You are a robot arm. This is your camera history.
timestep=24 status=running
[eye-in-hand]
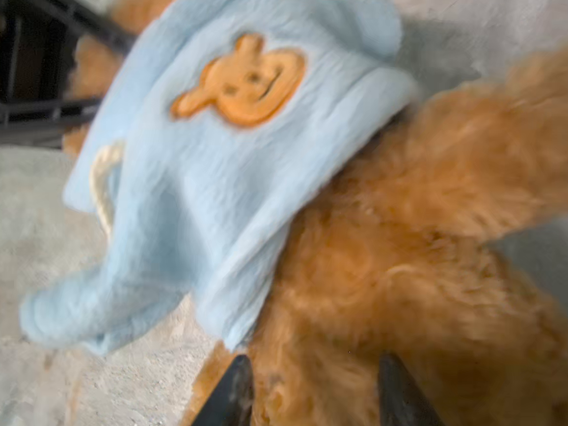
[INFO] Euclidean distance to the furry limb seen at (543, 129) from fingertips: 0.089 m
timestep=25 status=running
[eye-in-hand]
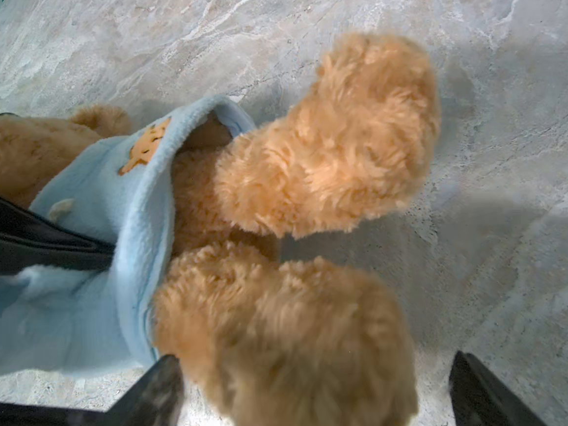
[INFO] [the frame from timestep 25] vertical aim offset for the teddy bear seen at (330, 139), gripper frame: Up by 0.049 m
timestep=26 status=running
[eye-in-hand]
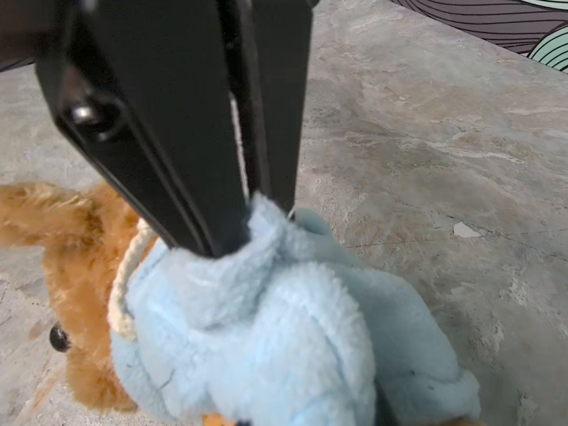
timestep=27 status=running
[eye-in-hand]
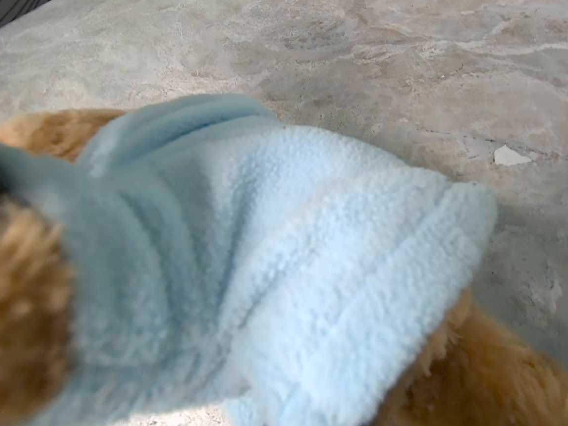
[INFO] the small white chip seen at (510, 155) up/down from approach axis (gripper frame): Up by 0.007 m
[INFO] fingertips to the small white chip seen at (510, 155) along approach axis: 0.136 m
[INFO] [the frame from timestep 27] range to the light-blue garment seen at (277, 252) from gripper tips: 0.044 m
